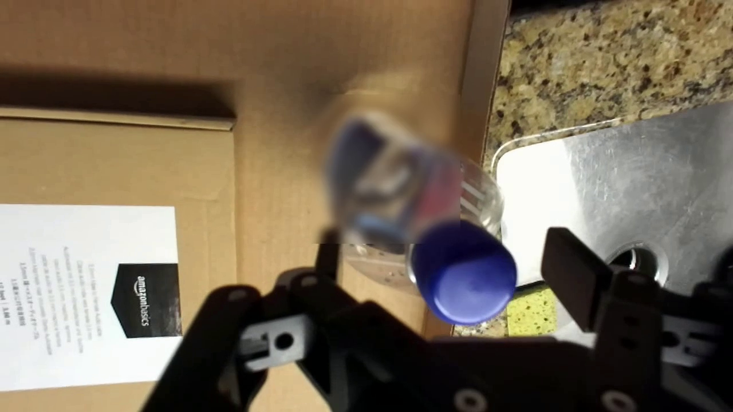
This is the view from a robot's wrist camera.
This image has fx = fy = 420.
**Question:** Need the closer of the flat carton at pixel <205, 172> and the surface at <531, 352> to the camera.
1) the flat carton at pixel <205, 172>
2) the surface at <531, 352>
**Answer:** 2

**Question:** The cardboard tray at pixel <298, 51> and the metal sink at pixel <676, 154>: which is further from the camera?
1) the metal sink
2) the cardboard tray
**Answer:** 1

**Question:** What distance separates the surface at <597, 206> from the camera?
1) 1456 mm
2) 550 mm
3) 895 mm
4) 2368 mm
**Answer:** 2

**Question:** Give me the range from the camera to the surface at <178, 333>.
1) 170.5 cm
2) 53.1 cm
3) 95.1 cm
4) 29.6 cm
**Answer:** 4

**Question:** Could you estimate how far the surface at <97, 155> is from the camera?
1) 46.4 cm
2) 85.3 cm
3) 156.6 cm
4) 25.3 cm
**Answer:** 4

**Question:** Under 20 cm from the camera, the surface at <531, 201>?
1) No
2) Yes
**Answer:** 1

